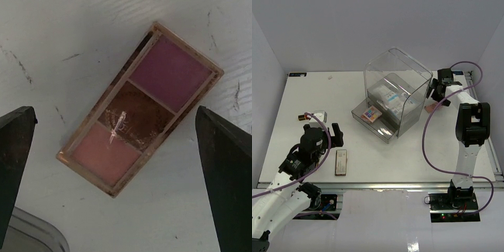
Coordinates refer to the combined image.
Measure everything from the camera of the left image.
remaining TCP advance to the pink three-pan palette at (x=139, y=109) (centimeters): 2.0
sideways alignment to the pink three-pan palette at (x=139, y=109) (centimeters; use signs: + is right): +1.3
